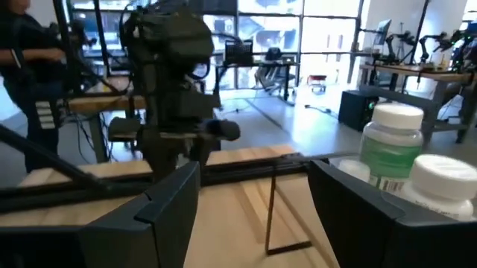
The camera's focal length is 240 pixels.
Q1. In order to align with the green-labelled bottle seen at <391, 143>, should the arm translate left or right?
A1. right

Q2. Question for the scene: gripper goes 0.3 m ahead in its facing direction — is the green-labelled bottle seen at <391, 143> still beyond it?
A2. no

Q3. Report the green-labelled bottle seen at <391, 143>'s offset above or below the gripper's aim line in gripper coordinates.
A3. down: 0.052 m

